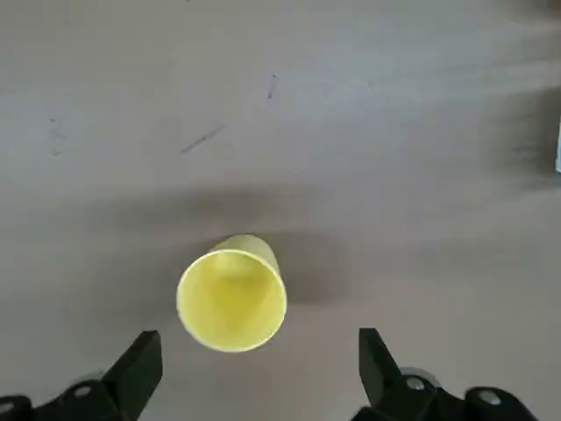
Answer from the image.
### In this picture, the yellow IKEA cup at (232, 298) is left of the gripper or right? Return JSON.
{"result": "left"}

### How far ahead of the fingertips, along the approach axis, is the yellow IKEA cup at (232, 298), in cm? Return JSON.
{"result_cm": 13.2}

